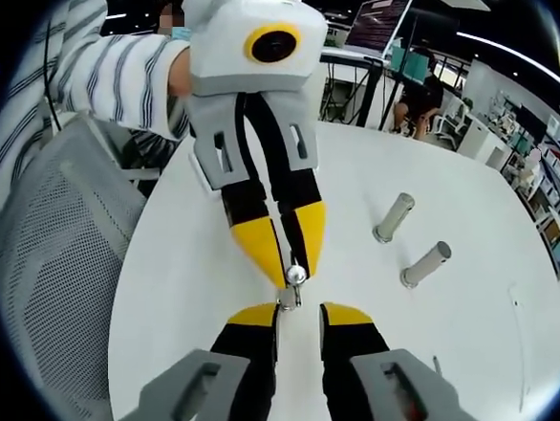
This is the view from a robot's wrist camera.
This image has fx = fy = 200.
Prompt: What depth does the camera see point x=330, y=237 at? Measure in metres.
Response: Its depth is about 0.217 metres.

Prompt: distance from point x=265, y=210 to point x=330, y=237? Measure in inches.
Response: About 5.0 inches.

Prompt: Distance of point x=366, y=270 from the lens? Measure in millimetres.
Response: That's 191 millimetres.

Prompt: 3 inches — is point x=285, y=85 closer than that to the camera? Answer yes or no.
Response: No

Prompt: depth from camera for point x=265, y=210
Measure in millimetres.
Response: Around 111 millimetres.

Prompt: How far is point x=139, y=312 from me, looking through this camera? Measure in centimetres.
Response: Point x=139, y=312 sits about 14.2 centimetres away.

